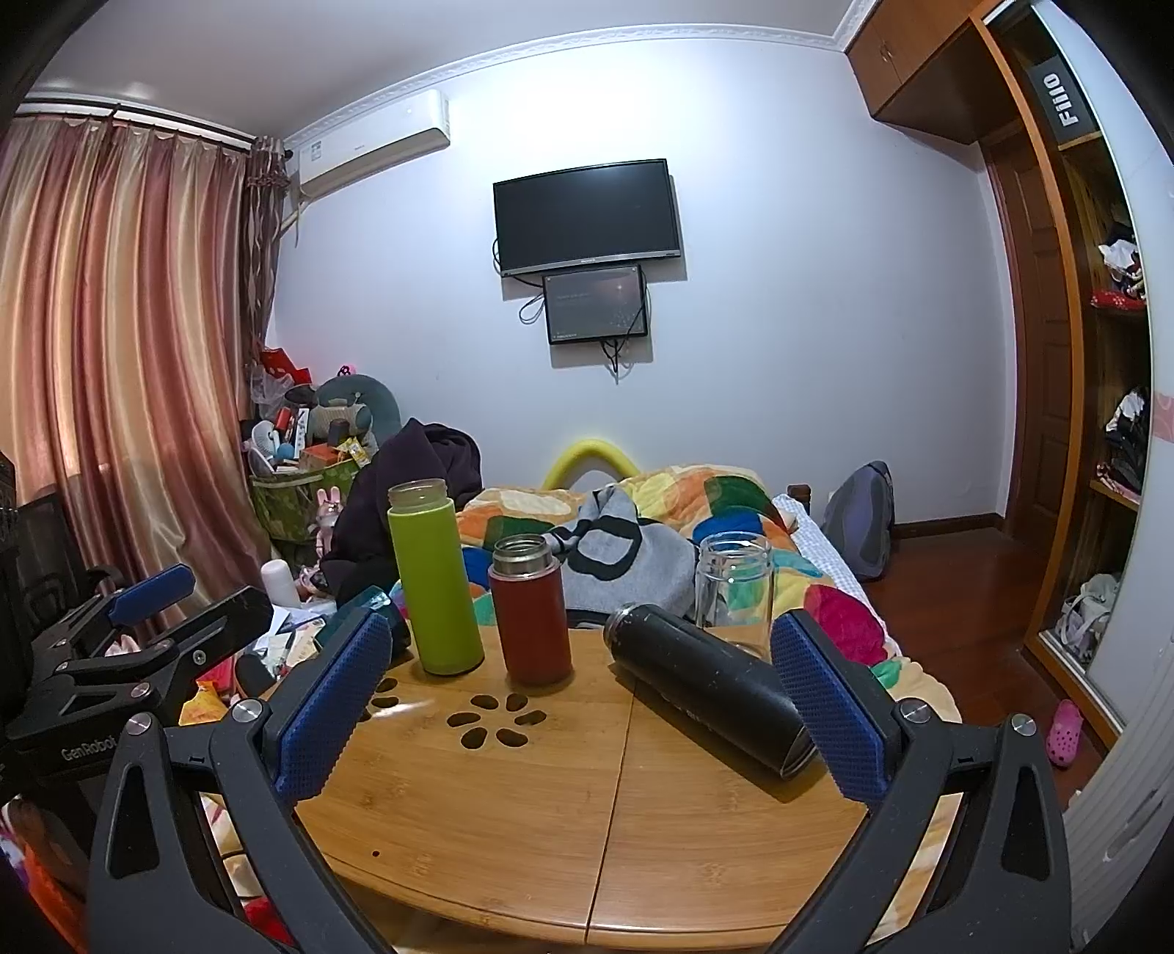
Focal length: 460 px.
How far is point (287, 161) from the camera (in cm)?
167.6
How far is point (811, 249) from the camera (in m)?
1.518
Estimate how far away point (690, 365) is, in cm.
175.2
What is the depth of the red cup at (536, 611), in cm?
38.8
